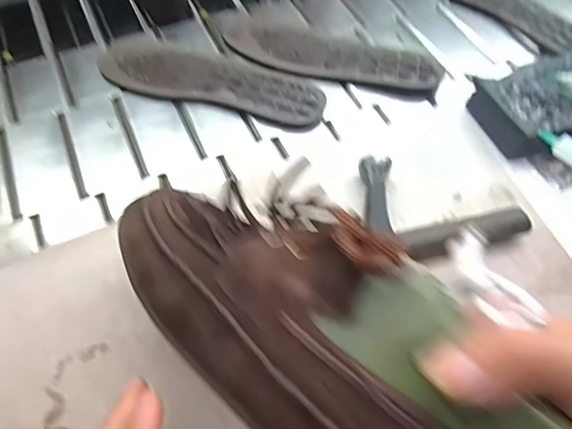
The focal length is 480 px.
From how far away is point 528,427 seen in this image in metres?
0.18

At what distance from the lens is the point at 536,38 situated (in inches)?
25.25

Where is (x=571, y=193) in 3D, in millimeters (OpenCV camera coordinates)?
(249, -18, 438)

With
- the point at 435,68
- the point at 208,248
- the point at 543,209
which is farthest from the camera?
the point at 435,68

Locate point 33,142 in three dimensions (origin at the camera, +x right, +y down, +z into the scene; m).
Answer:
(-0.269, -0.077, 0.486)

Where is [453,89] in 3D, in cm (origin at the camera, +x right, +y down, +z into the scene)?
(19.7, -14.8, 58.2)

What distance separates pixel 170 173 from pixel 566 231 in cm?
36.2

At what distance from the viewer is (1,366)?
1.004ft

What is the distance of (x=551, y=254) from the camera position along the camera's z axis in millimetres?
403

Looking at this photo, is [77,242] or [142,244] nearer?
[142,244]

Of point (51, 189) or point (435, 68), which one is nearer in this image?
point (51, 189)

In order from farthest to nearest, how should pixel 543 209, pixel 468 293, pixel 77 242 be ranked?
pixel 543 209, pixel 77 242, pixel 468 293

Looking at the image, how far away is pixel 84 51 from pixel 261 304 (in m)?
0.49

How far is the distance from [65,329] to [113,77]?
32.6 cm

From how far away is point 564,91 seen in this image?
0.46 metres

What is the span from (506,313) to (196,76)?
0.44 meters

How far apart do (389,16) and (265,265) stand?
0.53 m

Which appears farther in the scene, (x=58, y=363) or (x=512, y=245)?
(x=512, y=245)

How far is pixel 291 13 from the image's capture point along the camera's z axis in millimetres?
643

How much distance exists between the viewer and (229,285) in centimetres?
22.5

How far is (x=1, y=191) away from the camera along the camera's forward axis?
0.45 meters

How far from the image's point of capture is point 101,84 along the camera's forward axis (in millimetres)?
539

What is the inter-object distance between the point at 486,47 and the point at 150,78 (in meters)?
0.43
